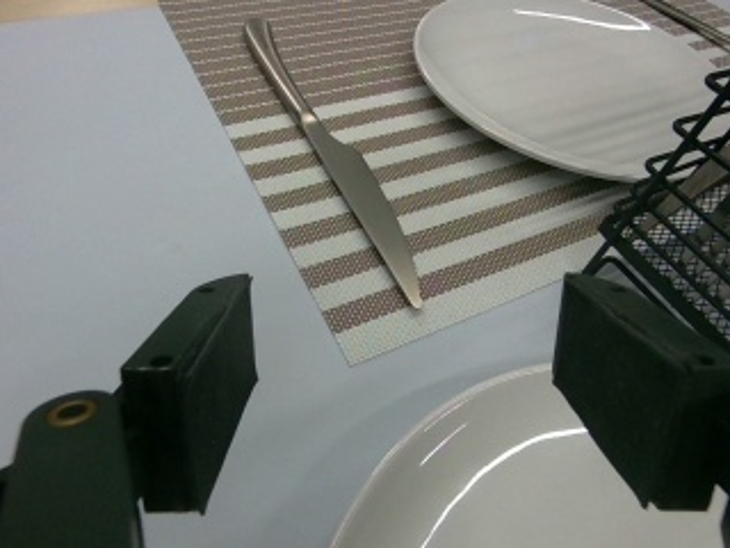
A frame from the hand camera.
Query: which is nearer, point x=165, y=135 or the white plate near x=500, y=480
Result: white plate near x=500, y=480
